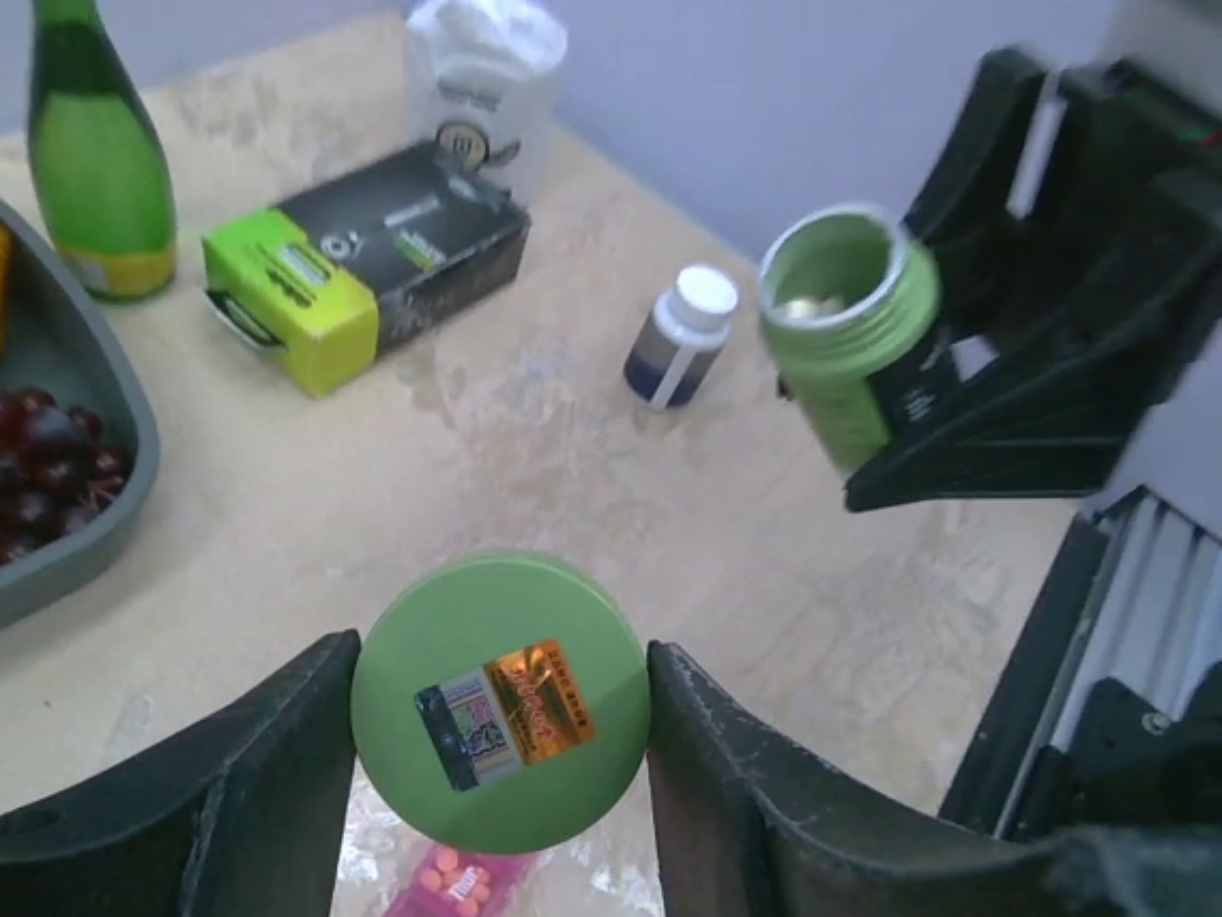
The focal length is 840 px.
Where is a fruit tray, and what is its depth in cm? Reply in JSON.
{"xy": [65, 353], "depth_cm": 43.9}
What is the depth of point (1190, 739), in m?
0.379
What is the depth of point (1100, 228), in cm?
23.7
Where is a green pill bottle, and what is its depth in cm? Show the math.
Location: (857, 344)
Opposite edges: (797, 225), (918, 418)
Apparent size = sqrt((918 - 797)^2 + (418 - 225)^2) = 228 px
Real size ≈ 6.7 cm
Distance from the camera = focal length * real size / apparent size = 840 * 6.7 / 228 = 24.7 cm
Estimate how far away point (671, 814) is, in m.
0.117
